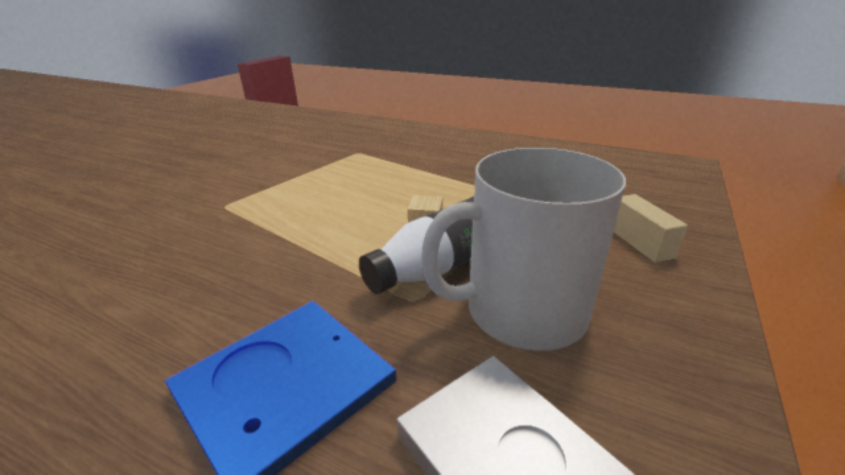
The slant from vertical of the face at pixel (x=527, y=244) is 0°.
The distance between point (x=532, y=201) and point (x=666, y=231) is 0.177 meters.
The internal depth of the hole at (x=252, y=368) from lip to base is 0.003 meters.
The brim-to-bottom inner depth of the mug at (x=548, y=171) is 0.098 meters.
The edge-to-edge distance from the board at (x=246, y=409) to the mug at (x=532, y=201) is 0.052 meters.
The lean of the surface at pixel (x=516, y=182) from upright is 0°.
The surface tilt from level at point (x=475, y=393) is 0°.
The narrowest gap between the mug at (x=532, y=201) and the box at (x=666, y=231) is 0.084 meters.
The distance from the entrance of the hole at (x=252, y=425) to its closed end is 0.007 meters.
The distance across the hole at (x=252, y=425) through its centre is 0.009 meters.
